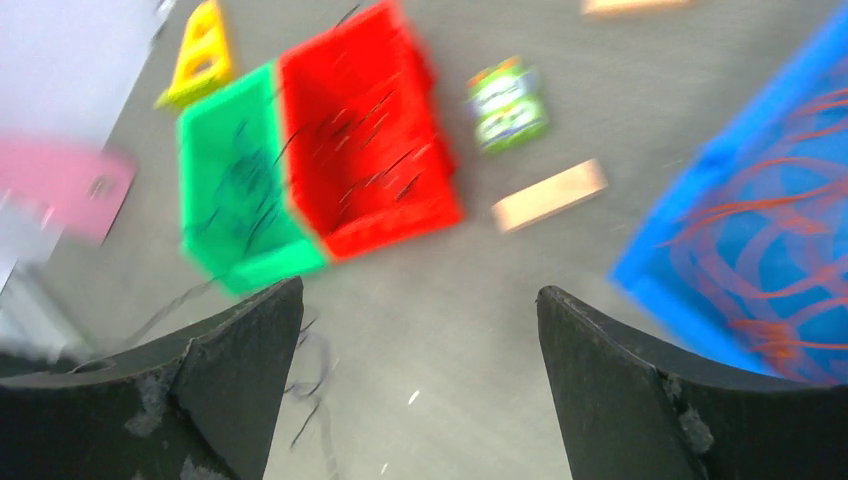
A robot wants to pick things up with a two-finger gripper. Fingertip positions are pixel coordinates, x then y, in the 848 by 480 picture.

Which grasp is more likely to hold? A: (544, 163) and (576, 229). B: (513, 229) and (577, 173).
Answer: A

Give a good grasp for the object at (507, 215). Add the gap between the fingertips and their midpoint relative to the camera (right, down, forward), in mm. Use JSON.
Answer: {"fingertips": [[537, 175], [560, 227]], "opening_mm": 46, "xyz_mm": [94, -31, 331]}

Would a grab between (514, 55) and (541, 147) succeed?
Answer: Yes

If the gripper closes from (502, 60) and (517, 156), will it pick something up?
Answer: Yes

